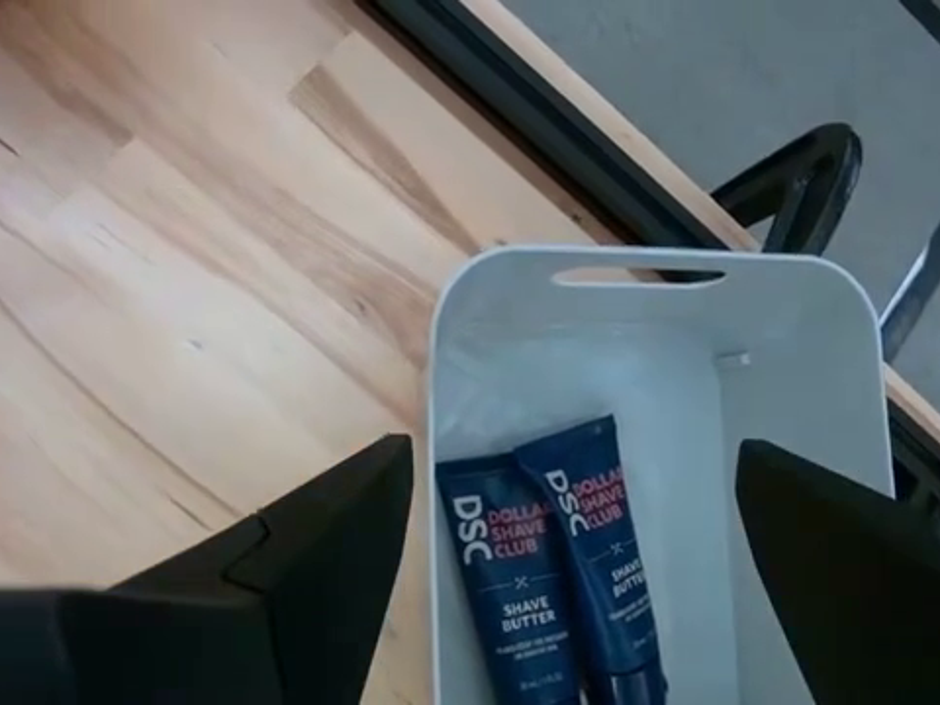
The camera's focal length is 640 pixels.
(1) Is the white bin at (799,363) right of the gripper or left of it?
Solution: Right, as far as I can tell.
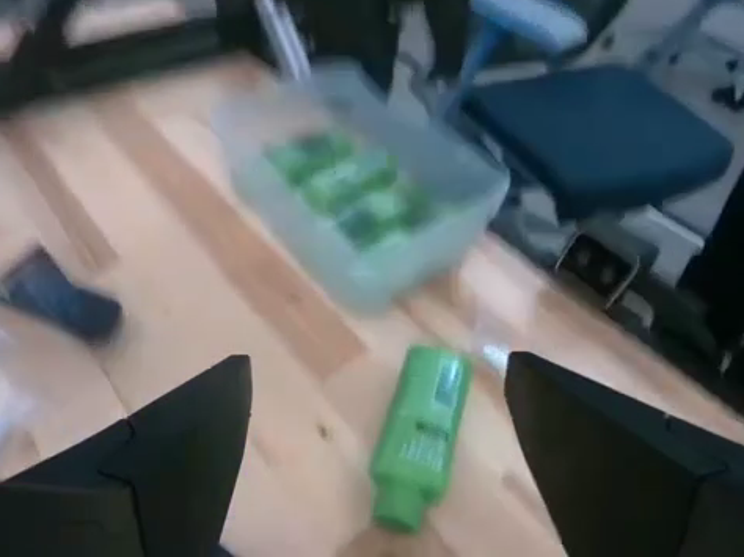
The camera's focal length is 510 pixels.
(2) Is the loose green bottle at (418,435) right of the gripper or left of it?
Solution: Right, as far as I can tell.
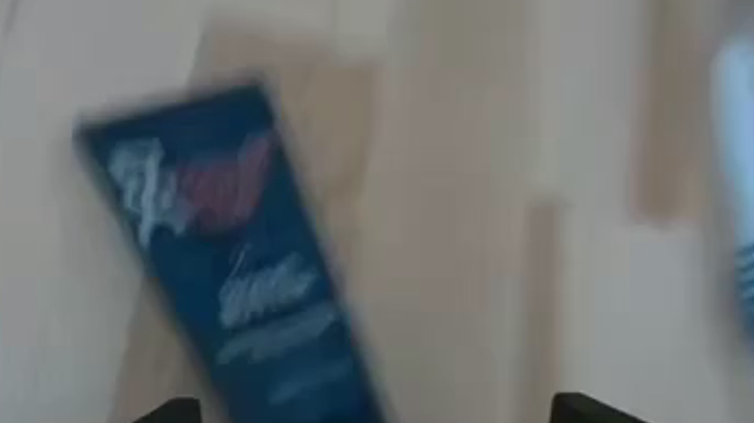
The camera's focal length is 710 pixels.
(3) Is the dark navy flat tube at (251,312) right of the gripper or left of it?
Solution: Left, as far as I can tell.
